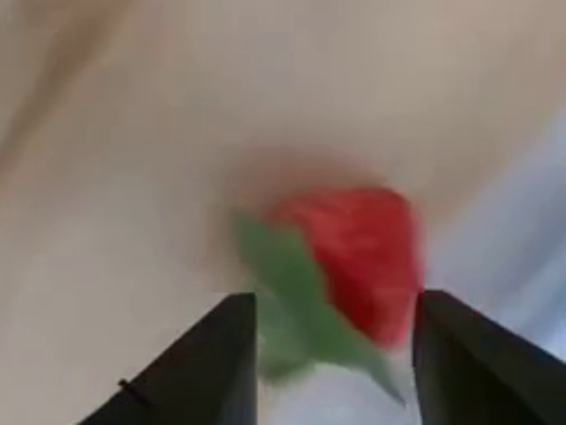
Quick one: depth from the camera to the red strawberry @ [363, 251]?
13.1cm.
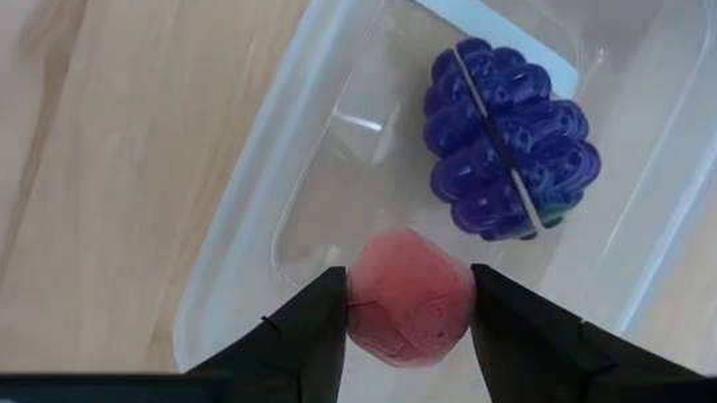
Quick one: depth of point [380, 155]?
15.6cm.
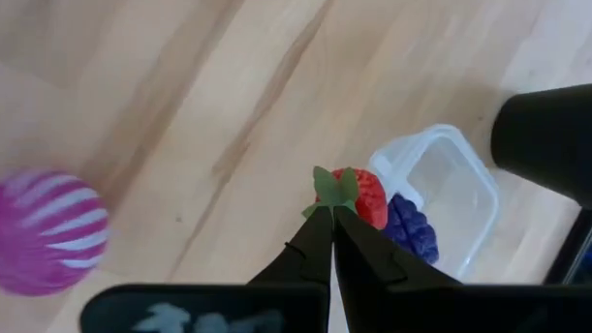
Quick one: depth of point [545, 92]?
28.0cm.
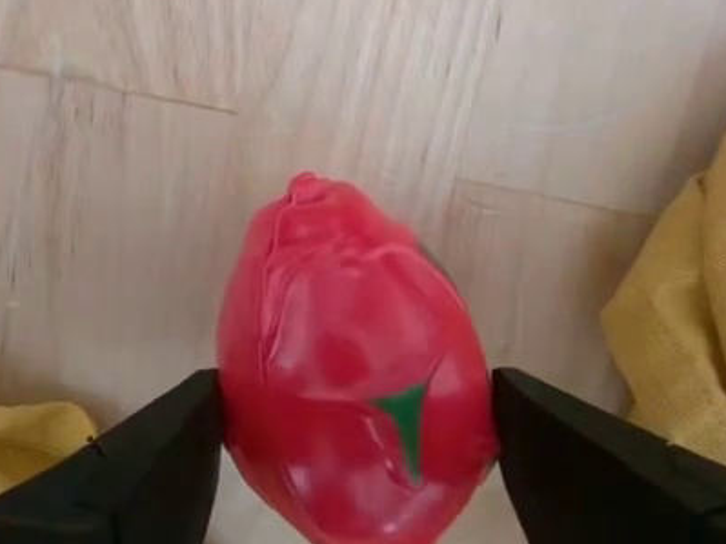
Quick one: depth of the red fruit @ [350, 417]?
8.4cm.
